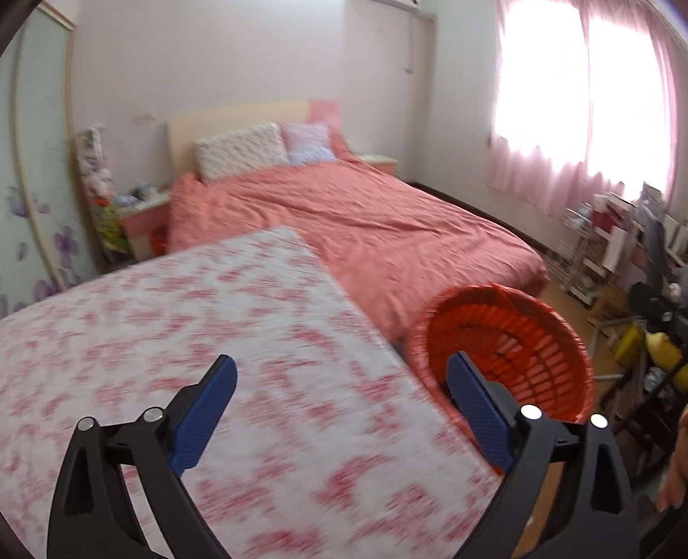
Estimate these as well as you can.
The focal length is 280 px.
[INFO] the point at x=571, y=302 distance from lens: 1492 mm.
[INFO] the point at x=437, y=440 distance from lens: 210 mm.
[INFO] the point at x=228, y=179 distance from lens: 1770 mm.
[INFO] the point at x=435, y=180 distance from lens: 2948 mm.
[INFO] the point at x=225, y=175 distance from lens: 1793 mm.
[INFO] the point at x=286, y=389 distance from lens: 257 mm.
